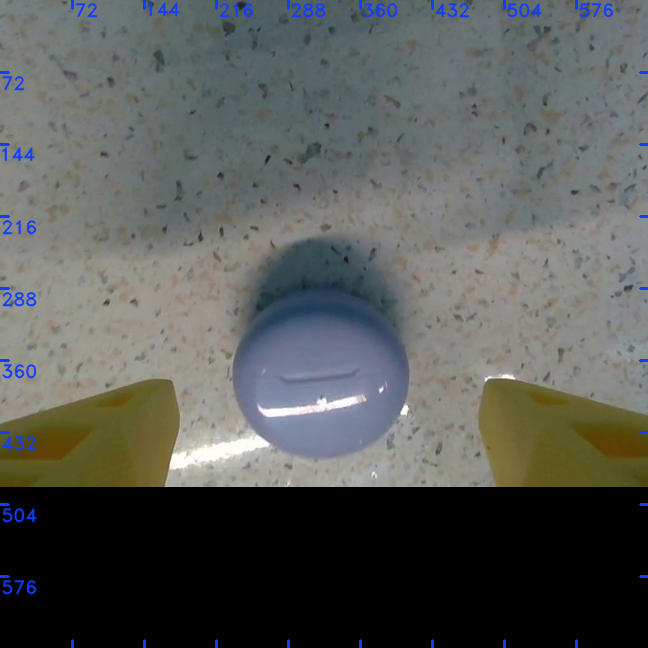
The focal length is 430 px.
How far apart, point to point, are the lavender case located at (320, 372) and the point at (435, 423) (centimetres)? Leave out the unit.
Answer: 5.2
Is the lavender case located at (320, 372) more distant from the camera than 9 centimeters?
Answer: Yes
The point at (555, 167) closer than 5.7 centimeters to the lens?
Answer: No
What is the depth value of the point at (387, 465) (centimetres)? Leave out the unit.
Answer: 14.3
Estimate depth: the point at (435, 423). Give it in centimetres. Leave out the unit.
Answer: 13.9
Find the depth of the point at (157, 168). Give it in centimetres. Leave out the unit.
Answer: 12.0
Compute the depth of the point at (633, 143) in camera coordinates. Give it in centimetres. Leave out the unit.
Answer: 11.8
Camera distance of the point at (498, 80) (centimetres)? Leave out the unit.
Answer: 11.5
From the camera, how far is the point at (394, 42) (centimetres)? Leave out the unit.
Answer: 11.2
